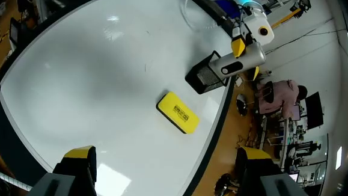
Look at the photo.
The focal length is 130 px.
- the eraser at pixel <177, 112> span across (mm): 55
- the eraser at pixel <177, 112> depth estimate (mm): 295
